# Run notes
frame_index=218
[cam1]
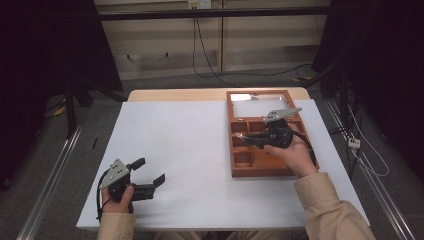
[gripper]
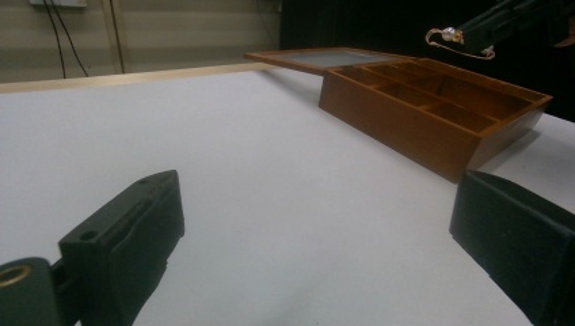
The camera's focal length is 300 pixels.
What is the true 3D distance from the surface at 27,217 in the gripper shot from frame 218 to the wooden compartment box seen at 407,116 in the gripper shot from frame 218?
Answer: 322mm or so.
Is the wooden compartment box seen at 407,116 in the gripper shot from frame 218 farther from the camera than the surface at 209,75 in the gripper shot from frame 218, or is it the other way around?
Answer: The surface at 209,75 in the gripper shot from frame 218 is further away.
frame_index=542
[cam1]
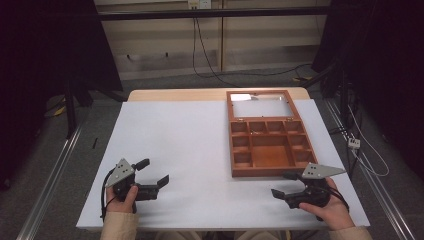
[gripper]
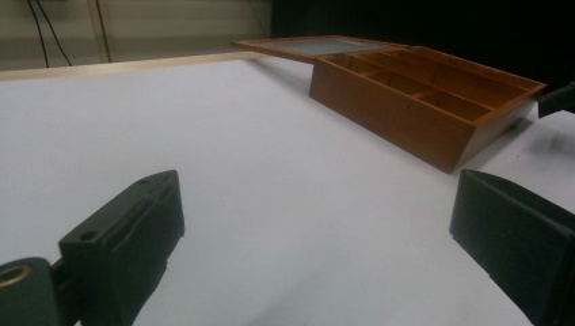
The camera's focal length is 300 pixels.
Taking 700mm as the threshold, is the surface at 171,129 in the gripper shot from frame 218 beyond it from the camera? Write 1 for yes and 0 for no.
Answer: 0
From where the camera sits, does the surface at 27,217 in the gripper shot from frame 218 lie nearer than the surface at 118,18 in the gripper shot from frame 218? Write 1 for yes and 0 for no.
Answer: 1
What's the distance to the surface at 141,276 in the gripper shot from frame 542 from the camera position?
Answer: About 69mm from the camera.
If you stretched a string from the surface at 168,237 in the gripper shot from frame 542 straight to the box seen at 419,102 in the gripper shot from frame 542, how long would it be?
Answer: Best guess: 263mm.
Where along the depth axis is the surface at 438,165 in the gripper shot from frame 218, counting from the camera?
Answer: Close to 291mm.
